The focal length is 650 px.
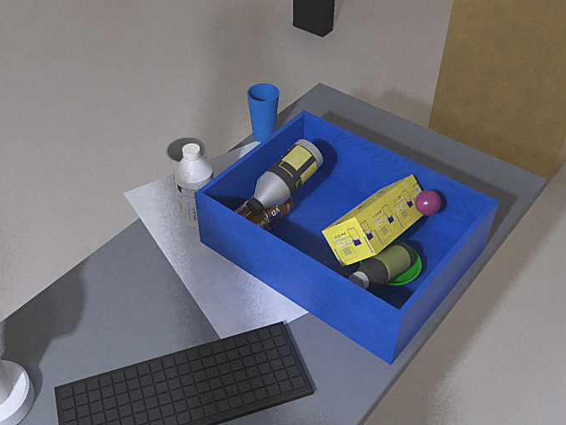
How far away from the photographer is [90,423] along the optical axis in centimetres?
89.9

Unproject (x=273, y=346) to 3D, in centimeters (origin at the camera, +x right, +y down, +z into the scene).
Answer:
(-1.5, 20.5, 99.2)

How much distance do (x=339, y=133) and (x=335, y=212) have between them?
5.72 inches

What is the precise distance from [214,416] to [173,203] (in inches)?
18.09

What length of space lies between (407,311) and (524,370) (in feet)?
3.342

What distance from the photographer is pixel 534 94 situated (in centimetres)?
211.3

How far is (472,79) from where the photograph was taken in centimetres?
222.4

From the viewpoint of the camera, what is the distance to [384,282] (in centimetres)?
103.1

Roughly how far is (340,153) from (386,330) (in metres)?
0.407

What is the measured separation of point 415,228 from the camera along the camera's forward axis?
1.192 metres

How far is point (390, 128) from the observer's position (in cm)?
140.6

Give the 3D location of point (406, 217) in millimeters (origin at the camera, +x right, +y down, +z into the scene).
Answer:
(203, 9, 1084)

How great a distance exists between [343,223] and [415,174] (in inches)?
8.01

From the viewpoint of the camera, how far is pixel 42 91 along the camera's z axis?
2.705 metres

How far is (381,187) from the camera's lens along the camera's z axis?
121.9cm

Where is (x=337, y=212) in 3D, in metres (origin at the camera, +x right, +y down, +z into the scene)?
(0.101, -0.001, 1.220)

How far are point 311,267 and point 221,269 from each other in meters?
0.206

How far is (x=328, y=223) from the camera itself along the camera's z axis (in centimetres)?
119.8
